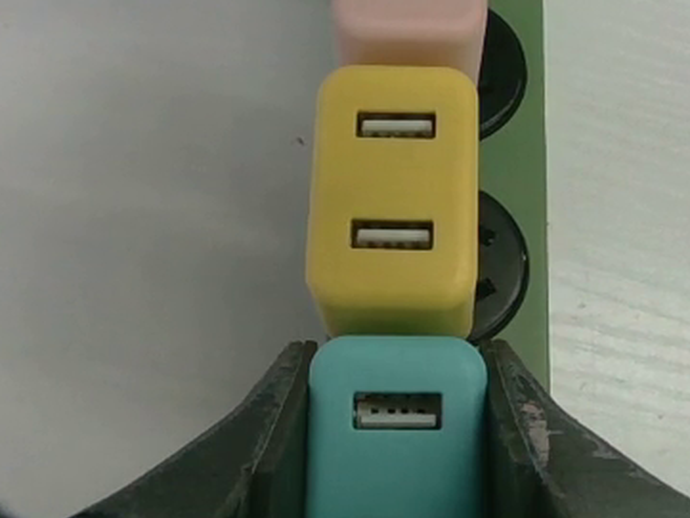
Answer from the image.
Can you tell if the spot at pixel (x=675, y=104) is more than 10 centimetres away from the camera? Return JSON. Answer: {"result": true}
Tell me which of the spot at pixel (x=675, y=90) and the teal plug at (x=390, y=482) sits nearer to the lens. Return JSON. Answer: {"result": "teal plug at (x=390, y=482)"}
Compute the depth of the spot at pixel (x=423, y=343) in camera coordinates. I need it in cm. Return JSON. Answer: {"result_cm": 11.8}
